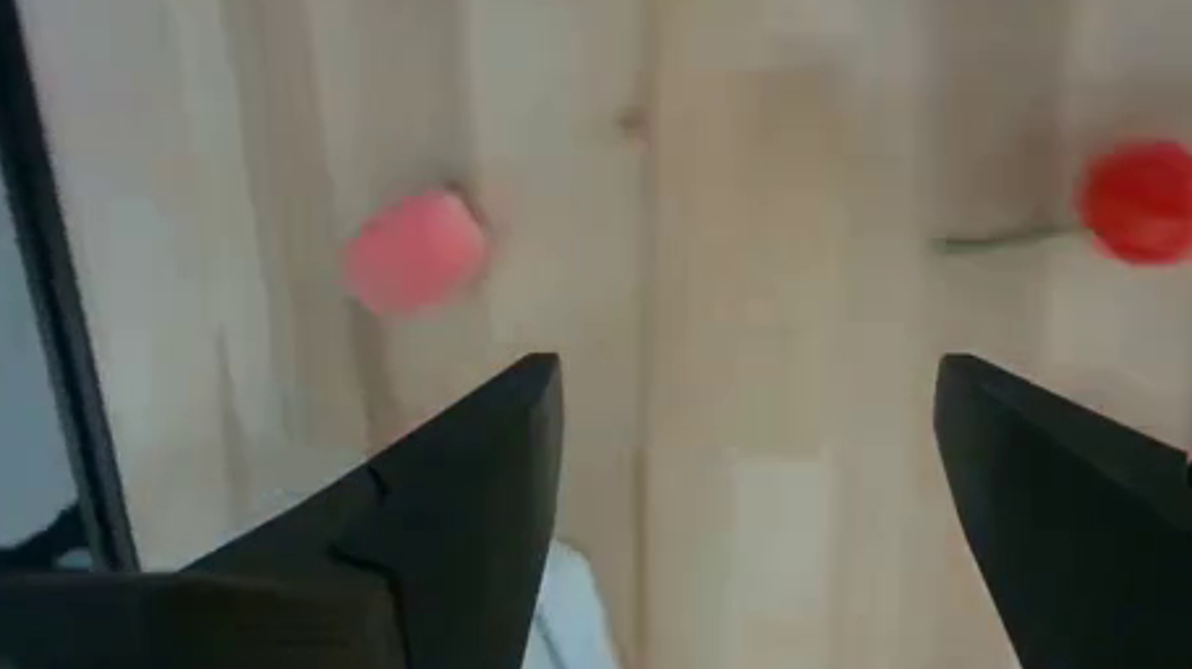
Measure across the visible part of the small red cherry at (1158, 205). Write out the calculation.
True size ≈ 2.5 cm
Edges: (1158, 139), (1158, 265)
Size in pixels = 265 − 139 = 126 px
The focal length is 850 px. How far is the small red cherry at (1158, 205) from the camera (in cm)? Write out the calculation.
Distance = focal length × true size ÷ size in pixels = 850 × 2.5 ÷ 126 = 16.9 cm
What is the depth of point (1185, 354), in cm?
17.9
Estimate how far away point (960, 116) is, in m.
0.180
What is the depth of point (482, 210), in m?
0.221
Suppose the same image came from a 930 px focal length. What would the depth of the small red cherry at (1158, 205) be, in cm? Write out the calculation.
Distance = focal length × true size ÷ size in pixels = 930 × 2.5 ÷ 126 = 18.5 cm
